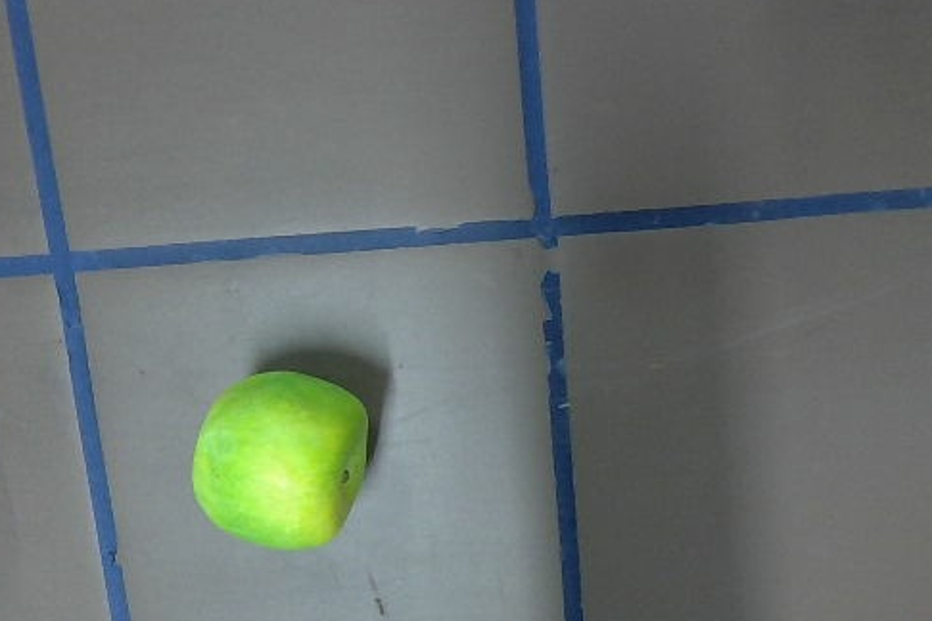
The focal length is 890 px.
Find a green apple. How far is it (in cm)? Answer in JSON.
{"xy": [284, 434], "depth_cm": 38.5}
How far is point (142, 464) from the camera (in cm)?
46.0
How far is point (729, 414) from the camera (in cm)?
45.5
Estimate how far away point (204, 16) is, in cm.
41.6
